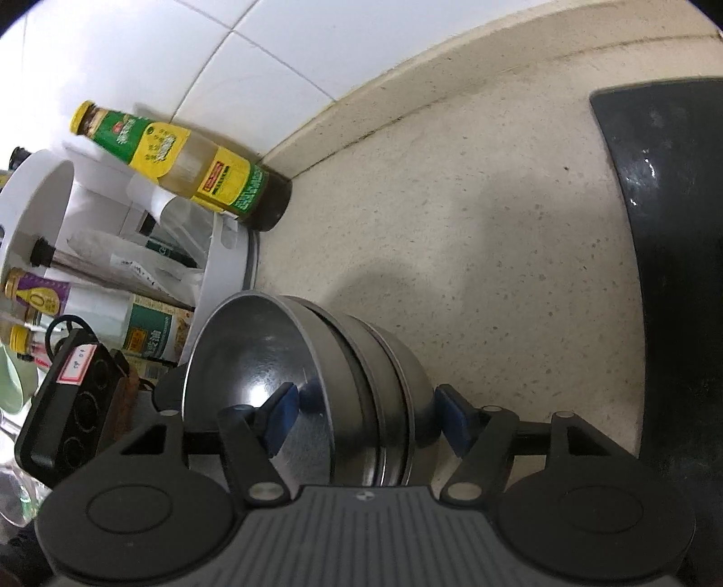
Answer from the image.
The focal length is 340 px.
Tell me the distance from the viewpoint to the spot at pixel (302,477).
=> 0.151 m
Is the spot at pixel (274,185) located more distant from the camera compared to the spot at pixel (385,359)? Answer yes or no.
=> Yes
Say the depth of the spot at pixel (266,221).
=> 0.356 m
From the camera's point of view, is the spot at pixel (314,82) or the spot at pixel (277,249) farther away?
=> The spot at pixel (277,249)
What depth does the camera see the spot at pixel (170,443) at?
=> 0.068 m
